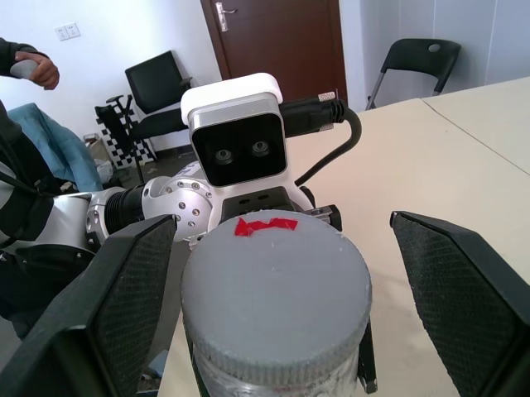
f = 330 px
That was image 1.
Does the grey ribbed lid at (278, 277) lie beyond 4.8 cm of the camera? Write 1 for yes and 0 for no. 1
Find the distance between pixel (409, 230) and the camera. 9.0 cm or so.
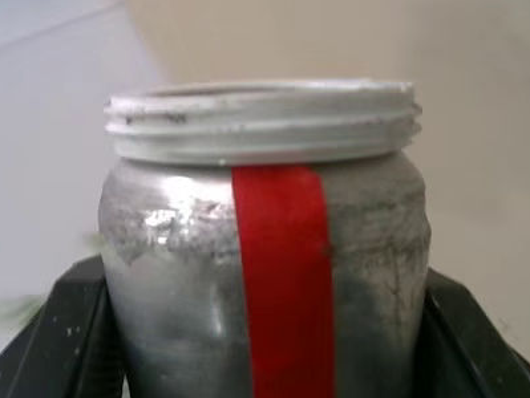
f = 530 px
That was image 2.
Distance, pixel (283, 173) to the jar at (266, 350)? approx 2.1 cm
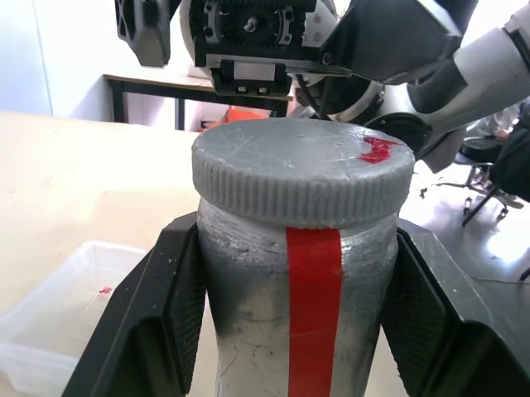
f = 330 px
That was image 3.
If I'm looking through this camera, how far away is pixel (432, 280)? That's 6.4 cm.
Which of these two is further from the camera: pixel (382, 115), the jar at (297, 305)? Pixel (382, 115) is farther.
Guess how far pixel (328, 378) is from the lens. 7.4 cm or so.
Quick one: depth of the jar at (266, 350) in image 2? 6.0 cm or so.
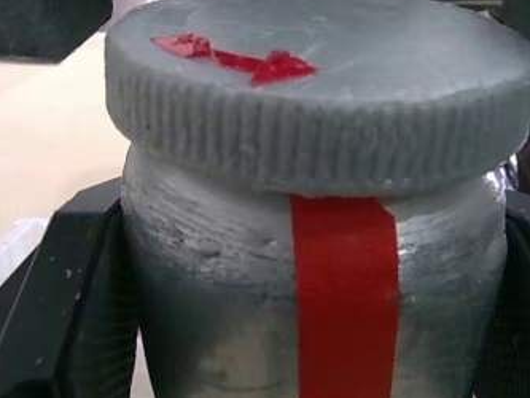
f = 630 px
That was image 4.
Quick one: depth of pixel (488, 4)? About 12.8 cm.
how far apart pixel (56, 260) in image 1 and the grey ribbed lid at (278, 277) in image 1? ~26.2 cm
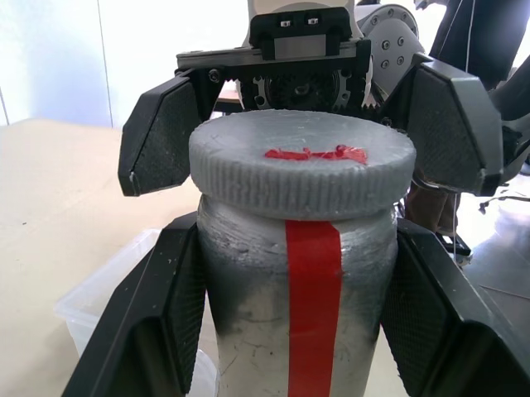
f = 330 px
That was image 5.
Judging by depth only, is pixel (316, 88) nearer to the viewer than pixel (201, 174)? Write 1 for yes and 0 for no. 0
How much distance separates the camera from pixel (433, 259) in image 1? About 7.9 cm from the camera.
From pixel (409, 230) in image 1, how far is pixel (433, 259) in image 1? roughly 1.3 cm
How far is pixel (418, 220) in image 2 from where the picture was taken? It's about 6.7 cm away.
